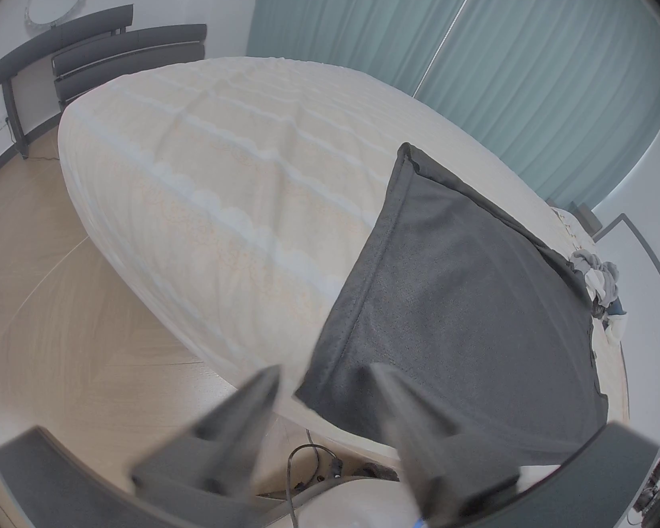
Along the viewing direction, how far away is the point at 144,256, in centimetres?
roughly 11.2 centimetres
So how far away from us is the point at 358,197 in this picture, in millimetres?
roughly 178 millimetres
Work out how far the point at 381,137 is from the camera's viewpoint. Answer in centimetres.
roughly 28.9 centimetres
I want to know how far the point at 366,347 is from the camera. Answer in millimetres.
roughly 114 millimetres
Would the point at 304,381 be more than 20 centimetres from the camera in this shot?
no
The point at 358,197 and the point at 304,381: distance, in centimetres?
roughly 14.9 centimetres
